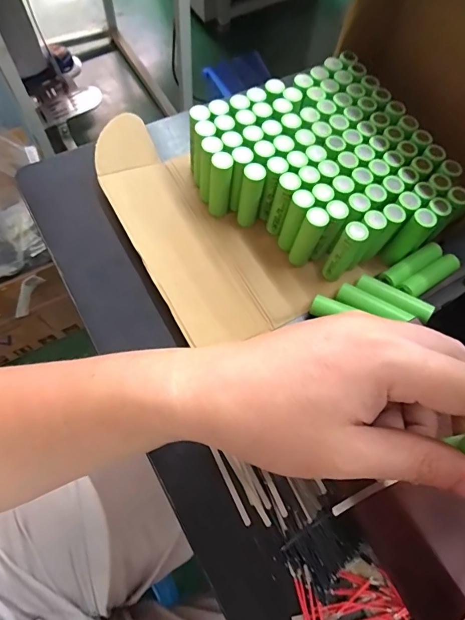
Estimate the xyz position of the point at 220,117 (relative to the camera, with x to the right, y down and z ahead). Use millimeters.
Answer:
(-10, -167, 342)

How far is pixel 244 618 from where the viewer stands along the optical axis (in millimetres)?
257

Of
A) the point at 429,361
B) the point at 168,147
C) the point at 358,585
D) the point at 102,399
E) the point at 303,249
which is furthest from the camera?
the point at 168,147

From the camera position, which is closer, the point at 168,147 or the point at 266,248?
the point at 266,248

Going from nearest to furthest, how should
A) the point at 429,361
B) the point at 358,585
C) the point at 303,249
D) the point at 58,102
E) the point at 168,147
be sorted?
the point at 429,361, the point at 358,585, the point at 303,249, the point at 168,147, the point at 58,102

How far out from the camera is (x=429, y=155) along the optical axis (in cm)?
34.6

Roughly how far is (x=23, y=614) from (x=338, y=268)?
416 millimetres

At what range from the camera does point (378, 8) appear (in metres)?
0.371

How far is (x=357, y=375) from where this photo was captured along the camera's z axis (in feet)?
0.537

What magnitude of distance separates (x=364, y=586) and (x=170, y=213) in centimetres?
33.1

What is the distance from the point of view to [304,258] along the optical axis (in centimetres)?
36.0

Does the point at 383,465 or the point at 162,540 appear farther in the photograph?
the point at 162,540

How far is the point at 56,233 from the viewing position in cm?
34.5

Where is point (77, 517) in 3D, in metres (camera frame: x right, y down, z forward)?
(-0.140, 0.188, 0.358)

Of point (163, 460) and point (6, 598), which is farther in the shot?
point (6, 598)

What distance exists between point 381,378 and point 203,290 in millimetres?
204

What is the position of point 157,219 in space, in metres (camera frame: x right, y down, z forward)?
(-0.070, -0.083, 0.364)

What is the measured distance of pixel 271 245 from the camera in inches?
14.73

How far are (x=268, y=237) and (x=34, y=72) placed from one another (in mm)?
1256

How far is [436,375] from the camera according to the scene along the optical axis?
0.162 metres

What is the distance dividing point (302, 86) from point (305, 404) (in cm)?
31.9

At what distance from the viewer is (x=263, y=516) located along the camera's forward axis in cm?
27.8

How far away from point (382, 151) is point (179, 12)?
84.2 cm
